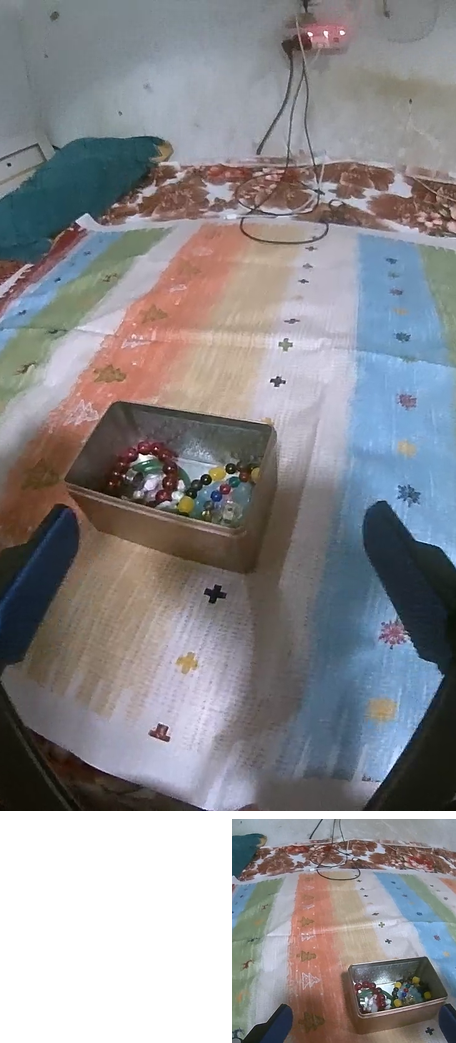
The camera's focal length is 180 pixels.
Prompt: whether the striped cloth located at (318,938) is farther from the viewer than the floral bedspread located at (391,856)
(Y/N)
Response: N

Prompt: Tell me the distance from the viewpoint to the surface at (355,823). Answer in a sentence.
Response: The estimated depth of the surface at (355,823) from the camera is 95.4 centimeters.

Prompt: Taking the open metal tin located at (400,1022) as the reference, how far behind it is the surface at (345,857) in depth? Answer in a sentence.
Response: Along the optical axis, the surface at (345,857) is offset behind the open metal tin located at (400,1022) by 64.3 centimeters.

Prompt: Order the surface at (258,907) and the surface at (256,877) by distance to the camera: which is closest? Answer in a sentence.
Response: Between the surface at (258,907) and the surface at (256,877), the one more in the foreground is the surface at (258,907).

Prompt: What's the straight distance from the floral bedspread located at (391,856) over to the open metal tin located at (400,1022)? Answer in a sentence.
Response: distance from the floral bedspread located at (391,856) to the open metal tin located at (400,1022) is roughly 90.1 centimeters

Prompt: From where this photo was taken, how far away is the surface at (284,827)? Answer in a sentence.
Response: The camera sees the surface at (284,827) at a depth of 92.8 centimeters.

